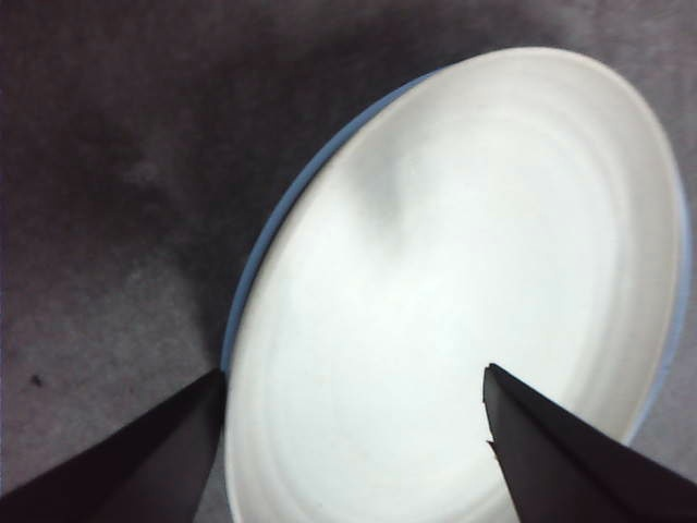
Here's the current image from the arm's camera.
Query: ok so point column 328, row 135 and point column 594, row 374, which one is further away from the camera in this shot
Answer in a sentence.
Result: Point column 594, row 374 is deeper.
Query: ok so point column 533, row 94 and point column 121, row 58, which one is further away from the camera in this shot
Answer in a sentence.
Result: Point column 533, row 94 is deeper.
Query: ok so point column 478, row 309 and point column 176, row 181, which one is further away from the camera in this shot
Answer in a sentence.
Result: Point column 478, row 309 is deeper.
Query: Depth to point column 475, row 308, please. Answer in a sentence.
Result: It's 19.6 cm away.
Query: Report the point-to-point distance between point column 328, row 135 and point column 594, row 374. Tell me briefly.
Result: Somewhere around 16.4 cm.
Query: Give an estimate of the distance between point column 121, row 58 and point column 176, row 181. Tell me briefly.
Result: Roughly 3.6 cm in a straight line.
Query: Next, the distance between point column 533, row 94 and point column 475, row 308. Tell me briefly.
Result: Around 8.2 cm, point to point.
